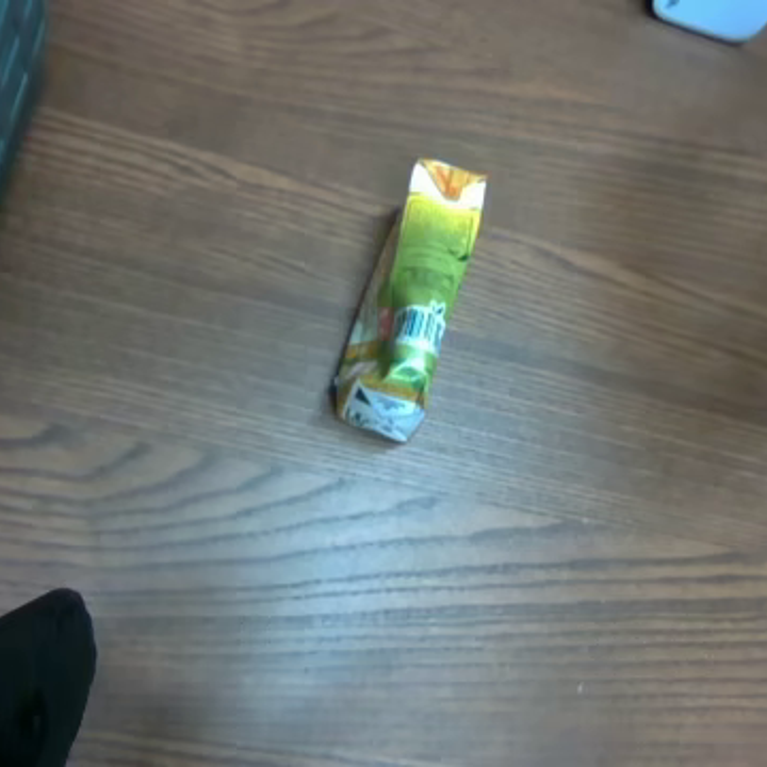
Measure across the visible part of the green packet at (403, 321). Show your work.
Physical span ≈ 13.7 cm
Edge pixels: (368, 429), (455, 168)
Span in pixels = sqrt((455 - 368)^2 + (429 - 168)^2) = 275 px
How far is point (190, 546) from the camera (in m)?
0.313
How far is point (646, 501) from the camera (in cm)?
38.2
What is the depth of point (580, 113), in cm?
45.2
